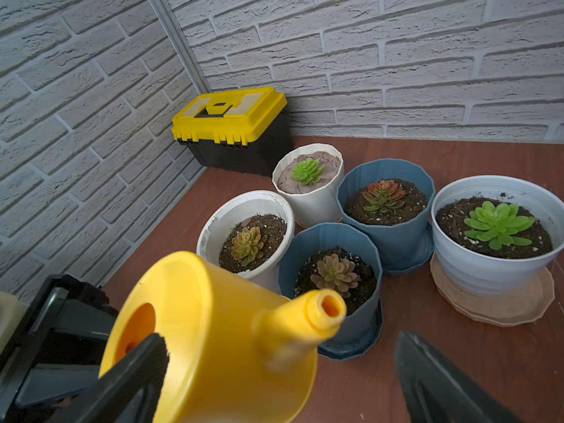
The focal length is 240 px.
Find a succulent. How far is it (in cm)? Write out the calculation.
Location: (498, 222)
Edge pixels: (496, 249), (501, 203)
Apparent span = sqrt((501 - 496)**2 + (249 - 203)**2) = 46 px
Actual span ~ 5.4 cm
Depth = focal length * actual span / apparent span = 240 * 5.4 / 46 = 28.2 cm
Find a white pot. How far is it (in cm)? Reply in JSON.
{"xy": [484, 274], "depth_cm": 28.7}
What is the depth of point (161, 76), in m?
0.772
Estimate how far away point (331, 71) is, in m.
0.610
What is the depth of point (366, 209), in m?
0.392
